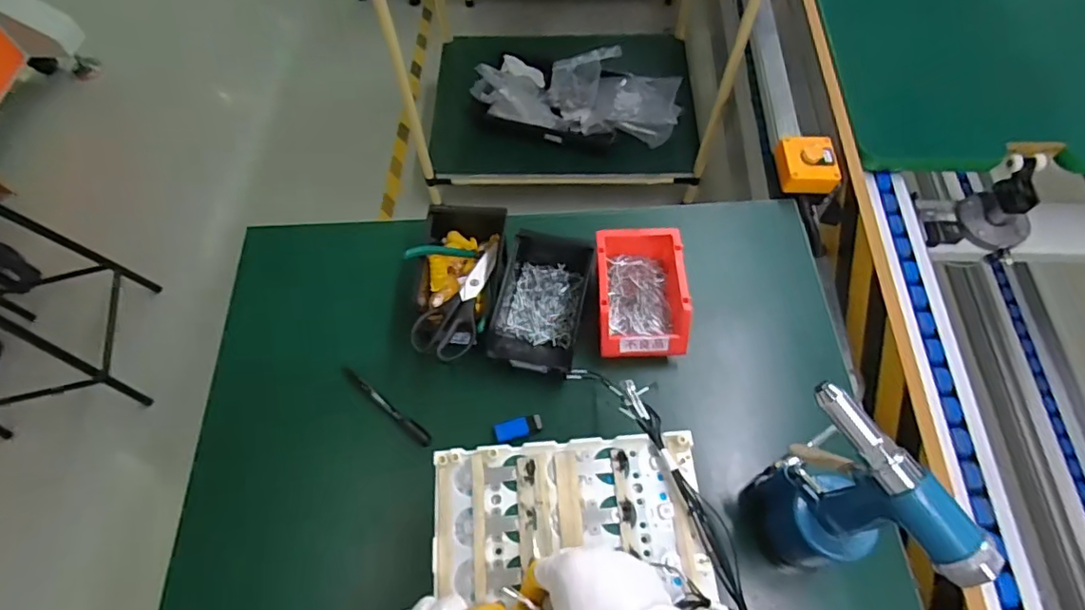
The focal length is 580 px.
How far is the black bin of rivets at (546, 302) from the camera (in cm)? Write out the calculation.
Endpoints: (553, 235), (523, 369)
Actual span: about 18.1 cm
Span in pixels = sqrt((553 - 523)^2 + (369 - 235)^2) = 137 px
Depth = focal length * actual span / span in pixels = 580 * 18.1 / 137 = 76.6 cm
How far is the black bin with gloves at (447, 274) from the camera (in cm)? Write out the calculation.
Endpoints: (466, 206), (447, 362)
Actual span: about 20.6 cm
Span in pixels = sqrt((466 - 447)^2 + (362 - 206)^2) = 157 px
Depth = focal length * actual span / span in pixels = 580 * 20.6 / 157 = 76.1 cm
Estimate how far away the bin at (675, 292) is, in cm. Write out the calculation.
Endpoints: (643, 228), (643, 357)
Actual span: about 16.3 cm
Span in pixels = 357 - 228 = 129 px
Depth = focal length * actual span / span in pixels = 580 * 16.3 / 129 = 73.3 cm
